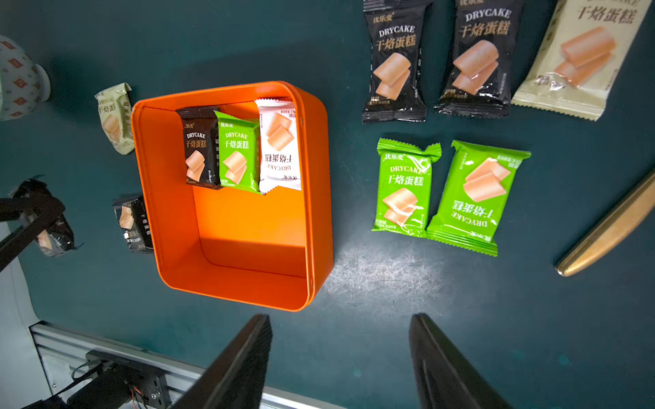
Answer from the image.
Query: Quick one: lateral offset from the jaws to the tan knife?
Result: 198 millimeters to the right
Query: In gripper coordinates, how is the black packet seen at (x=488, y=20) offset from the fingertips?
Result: 102 millimeters to the right, then 122 millimeters up, then 133 millimeters forward
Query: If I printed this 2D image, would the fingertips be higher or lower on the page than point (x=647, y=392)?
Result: higher
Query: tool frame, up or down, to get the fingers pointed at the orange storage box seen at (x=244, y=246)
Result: down
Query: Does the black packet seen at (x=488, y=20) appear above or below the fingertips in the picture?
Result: above
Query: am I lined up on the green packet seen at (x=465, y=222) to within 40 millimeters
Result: nope
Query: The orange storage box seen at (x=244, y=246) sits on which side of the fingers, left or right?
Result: left
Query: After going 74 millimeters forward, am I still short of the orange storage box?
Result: yep
